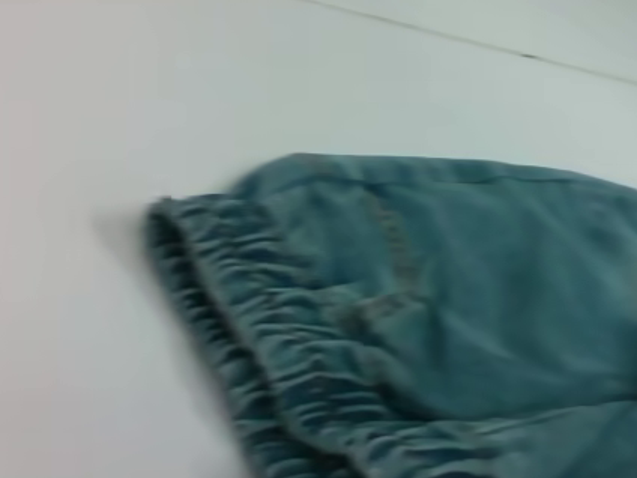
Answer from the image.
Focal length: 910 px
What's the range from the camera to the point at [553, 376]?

around 0.354 metres

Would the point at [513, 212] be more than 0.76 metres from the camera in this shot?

nope

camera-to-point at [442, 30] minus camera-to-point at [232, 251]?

around 0.288 metres

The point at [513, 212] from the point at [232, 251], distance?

around 0.190 metres

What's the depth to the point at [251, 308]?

around 0.305 metres

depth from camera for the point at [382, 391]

around 0.301 metres

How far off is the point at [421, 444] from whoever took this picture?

around 0.284 metres

